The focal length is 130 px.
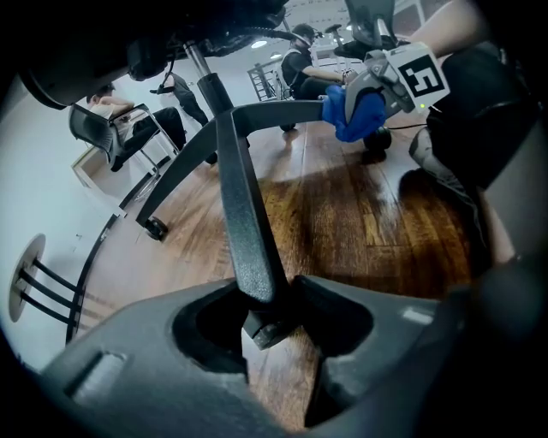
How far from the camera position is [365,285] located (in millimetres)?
116

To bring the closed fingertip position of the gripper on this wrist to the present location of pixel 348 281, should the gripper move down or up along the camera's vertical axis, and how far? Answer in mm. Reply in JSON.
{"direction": "down", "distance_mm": 22}

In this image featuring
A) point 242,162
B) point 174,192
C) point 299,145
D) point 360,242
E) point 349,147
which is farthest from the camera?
point 174,192

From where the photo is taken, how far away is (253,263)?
74 mm

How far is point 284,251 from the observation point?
0.18 meters

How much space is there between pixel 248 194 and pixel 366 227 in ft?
0.53

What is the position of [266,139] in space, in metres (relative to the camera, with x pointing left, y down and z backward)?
(0.030, -0.331, -0.503)

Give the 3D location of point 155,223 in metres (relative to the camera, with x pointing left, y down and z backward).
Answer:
(0.324, 0.021, -0.279)

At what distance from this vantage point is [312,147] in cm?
33.6

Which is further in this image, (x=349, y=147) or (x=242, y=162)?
(x=349, y=147)

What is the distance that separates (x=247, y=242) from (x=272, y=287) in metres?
0.03

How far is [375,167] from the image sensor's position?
8.48 inches

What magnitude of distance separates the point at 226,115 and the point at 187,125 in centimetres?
318.0

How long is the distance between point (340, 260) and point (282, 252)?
0.255 ft

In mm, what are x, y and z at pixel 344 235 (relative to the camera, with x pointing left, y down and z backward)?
(-96, 27, -161)

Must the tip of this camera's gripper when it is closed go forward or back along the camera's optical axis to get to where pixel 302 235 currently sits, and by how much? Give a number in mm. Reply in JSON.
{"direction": "forward", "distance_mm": 73}

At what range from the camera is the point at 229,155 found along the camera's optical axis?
0.393 ft

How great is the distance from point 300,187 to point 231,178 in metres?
0.17

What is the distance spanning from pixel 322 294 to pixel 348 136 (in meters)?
0.27

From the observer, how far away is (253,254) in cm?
7.6

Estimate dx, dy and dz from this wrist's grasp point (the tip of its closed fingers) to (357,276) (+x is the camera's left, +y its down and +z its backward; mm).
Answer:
(-89, 17, -15)

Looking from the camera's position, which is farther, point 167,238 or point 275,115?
point 167,238

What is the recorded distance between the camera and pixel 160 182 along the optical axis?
0.657 ft

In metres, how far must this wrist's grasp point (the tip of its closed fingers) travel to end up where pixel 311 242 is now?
0.08

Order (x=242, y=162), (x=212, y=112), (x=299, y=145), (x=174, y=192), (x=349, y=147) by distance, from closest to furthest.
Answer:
1. (x=242, y=162)
2. (x=212, y=112)
3. (x=349, y=147)
4. (x=299, y=145)
5. (x=174, y=192)

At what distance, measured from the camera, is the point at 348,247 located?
150mm
